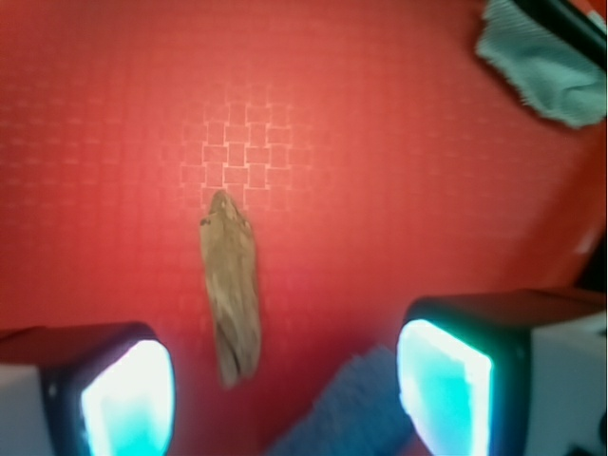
The camera's distance to the point at (137,34) comes out to 0.126 m.
The camera's distance to the point at (170,174) comes out to 0.125 m.
The camera's distance to the point at (220,424) comes out to 0.122 m.
The camera's distance to the point at (273,299) comes out to 0.126 m.
The camera's distance to the point at (324,100) comes out to 0.131 m.
The camera's distance to the point at (46,268) comes out to 0.119 m.
